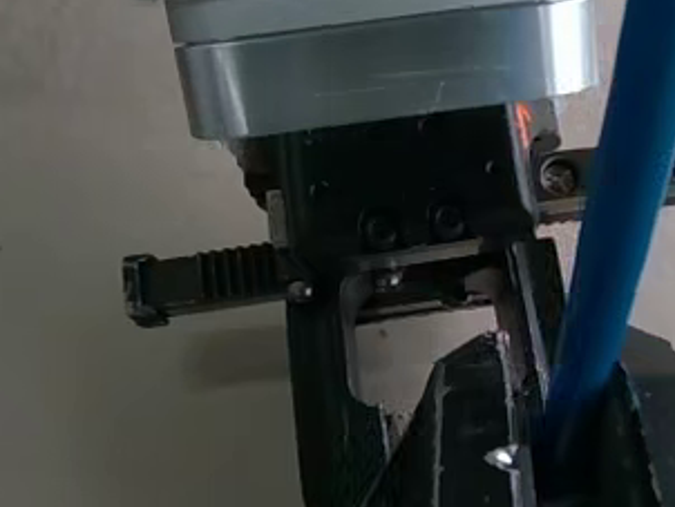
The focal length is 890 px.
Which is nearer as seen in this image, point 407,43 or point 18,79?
point 407,43

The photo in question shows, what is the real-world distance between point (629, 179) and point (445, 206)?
7.3 centimetres

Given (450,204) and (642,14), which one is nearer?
(642,14)

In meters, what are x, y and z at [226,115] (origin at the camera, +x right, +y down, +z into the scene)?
(-0.011, -0.014, 0.095)

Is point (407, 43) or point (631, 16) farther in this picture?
point (407, 43)

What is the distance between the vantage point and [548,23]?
8.9 centimetres

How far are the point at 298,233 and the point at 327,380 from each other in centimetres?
2.5

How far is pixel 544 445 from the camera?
0.080 meters

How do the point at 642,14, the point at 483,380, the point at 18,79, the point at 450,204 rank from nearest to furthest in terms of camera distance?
the point at 642,14 → the point at 483,380 → the point at 450,204 → the point at 18,79

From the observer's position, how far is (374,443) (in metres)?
0.139

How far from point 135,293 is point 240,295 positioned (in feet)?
0.063

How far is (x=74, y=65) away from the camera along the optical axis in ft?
0.768

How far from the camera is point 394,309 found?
168mm

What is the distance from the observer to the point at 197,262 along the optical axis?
162mm

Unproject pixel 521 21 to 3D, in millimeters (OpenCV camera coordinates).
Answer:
(19, -24, 89)

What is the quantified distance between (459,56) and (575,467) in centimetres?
4.3

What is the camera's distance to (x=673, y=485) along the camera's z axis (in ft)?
0.209

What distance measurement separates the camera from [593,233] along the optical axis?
0.067 metres

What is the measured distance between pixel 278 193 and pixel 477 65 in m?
0.062

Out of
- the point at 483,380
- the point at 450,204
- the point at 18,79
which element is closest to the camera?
the point at 483,380

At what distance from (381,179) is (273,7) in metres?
0.049

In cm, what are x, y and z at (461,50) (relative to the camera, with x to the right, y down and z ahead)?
(1.3, -2.1, 9.0)

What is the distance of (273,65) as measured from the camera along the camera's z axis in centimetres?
9.2
